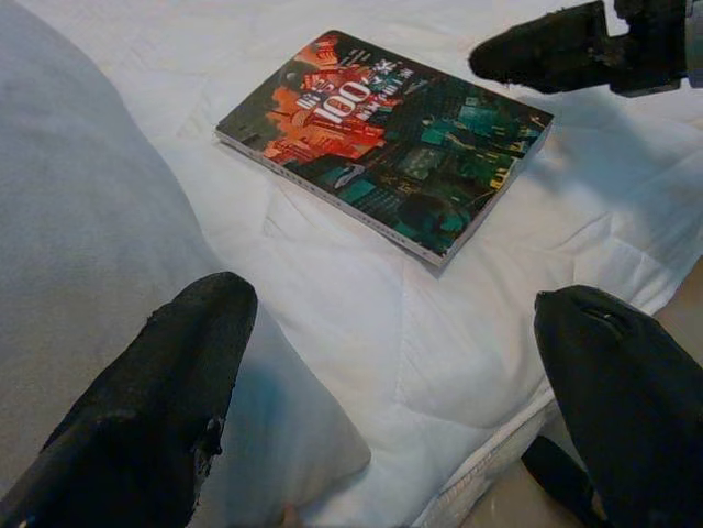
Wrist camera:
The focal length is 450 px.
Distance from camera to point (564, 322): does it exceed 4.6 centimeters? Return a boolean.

True

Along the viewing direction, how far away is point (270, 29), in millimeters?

Around 428 millimeters

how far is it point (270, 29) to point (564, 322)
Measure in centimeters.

Around 43.1 centimeters

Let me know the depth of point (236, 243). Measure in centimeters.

Around 29.3 centimeters

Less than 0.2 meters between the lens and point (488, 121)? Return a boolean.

False

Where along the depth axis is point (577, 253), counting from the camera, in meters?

Around 0.298 meters

